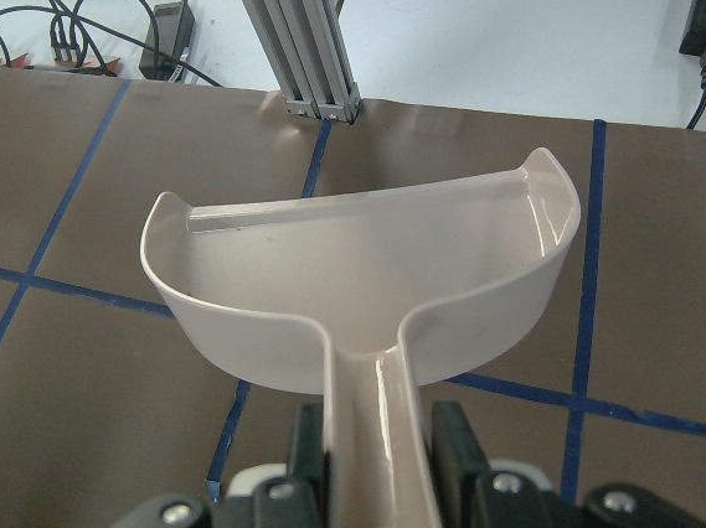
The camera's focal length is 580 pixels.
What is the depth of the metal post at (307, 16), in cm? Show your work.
Real span: about 6.8 cm
Endpoints: (258, 38), (335, 5)
Span in the image = sqrt((335 - 258)^2 + (38 - 5)^2) = 84 px
Distance = focal length * real span / span in the image = 580 * 6.8 / 84 = 47.0 cm
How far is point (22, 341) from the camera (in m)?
0.511
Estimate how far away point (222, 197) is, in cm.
53.6
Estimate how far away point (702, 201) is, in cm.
44.3
